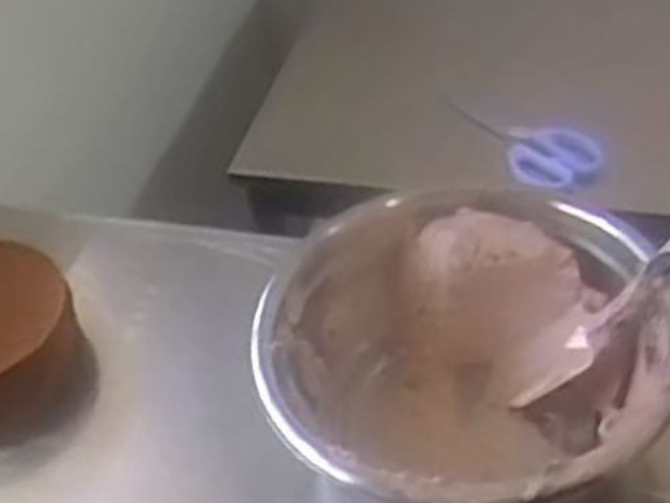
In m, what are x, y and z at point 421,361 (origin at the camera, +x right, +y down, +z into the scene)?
(0.064, 0.081, 0.800)

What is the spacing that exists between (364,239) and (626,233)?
183 millimetres

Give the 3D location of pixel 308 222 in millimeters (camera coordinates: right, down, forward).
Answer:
(-26, -29, 1087)

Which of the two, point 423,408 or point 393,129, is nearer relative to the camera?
point 423,408

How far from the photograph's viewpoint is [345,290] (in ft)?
2.60

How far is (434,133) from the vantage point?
1390 mm

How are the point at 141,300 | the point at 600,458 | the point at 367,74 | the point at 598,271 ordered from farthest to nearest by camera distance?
the point at 367,74 > the point at 141,300 > the point at 598,271 > the point at 600,458

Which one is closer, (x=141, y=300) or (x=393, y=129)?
(x=141, y=300)

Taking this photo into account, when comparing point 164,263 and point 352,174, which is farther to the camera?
point 352,174

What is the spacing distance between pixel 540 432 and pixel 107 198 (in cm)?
102.1

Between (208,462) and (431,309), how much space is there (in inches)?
7.61

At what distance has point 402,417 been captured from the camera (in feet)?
2.58

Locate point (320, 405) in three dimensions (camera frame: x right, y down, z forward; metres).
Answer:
(-0.010, 0.107, 0.762)

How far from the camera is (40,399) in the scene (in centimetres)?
80.0

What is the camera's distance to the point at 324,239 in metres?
0.76

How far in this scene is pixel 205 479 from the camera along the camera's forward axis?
75.6cm

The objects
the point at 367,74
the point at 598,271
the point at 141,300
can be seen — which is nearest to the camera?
the point at 598,271

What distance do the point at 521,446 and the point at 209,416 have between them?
22.5 cm

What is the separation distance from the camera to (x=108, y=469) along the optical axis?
776mm

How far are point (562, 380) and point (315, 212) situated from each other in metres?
0.39

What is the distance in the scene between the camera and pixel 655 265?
2.289 feet

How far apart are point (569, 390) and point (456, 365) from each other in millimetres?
84

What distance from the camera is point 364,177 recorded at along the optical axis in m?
1.50
